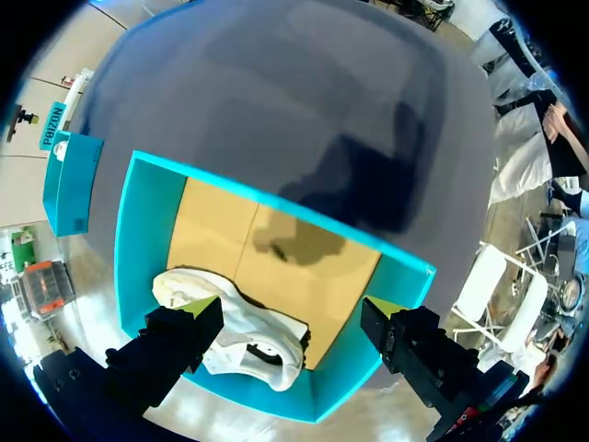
1. how far is the surface at (296, 87) from the surface at (440, 194) in real life
(Unit: centimeters) Leave out the unit.
32.1
2. how far is the surface at (251, 165) from the surface at (376, 223) in real life
(Unit: centimeters) Leave out the unit.
22.2
3. how far is the surface at (282, 67) from the surface at (246, 227) in real life
(Unit: centimeters) Leave out the unit.
30.7
4. So how far away from us is the surface at (376, 223) in this picture? (Unit: centimeters) Leave out the unit.
29.2
5. How far back from the lens is the surface at (282, 67)? (Unit: centimeters) Leave out the unit.
27.8
6. How much distance separates the camera from the surface at (251, 165)? (Unit: centimeters) Leave out the unit.
29.9
